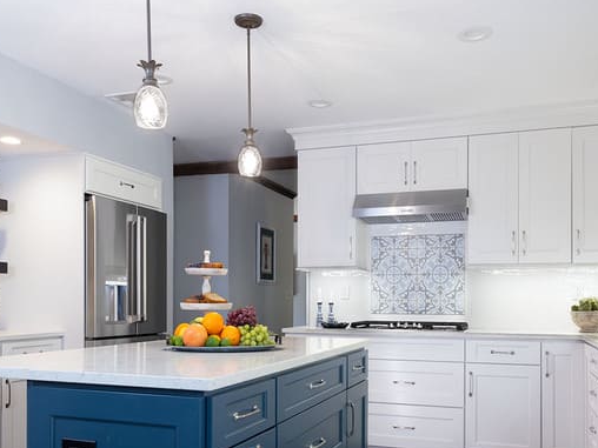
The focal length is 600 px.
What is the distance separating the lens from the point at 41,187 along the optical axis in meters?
4.36

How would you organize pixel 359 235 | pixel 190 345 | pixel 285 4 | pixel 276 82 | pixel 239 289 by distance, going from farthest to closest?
pixel 239 289, pixel 359 235, pixel 276 82, pixel 285 4, pixel 190 345

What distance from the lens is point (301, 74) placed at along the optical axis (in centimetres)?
389

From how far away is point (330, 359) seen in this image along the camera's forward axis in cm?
251

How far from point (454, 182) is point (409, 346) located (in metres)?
1.30

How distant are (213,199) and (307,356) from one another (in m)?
4.32

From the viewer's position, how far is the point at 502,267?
449 centimetres

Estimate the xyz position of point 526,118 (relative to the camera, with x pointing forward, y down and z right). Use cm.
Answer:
(445, -75, 166)

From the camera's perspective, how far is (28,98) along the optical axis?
3.85 metres

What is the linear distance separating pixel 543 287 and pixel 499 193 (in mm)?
821

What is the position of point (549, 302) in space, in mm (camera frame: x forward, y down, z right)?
(4526, 612, 1925)

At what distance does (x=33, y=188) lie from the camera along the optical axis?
438 cm

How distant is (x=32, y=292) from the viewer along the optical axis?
4.28 metres

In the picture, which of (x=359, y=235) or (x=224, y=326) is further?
(x=359, y=235)

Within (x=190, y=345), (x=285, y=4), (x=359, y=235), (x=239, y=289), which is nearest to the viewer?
(x=190, y=345)

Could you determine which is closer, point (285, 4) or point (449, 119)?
point (285, 4)

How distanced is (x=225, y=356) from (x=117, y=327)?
2.54 meters

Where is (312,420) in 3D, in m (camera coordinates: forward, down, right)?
(2.26, 0.76, 0.05)

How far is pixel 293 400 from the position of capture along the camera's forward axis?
82.4 inches

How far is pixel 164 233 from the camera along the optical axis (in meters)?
5.09

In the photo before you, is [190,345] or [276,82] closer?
[190,345]

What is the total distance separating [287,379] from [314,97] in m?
2.65

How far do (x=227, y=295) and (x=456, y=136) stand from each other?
110 inches
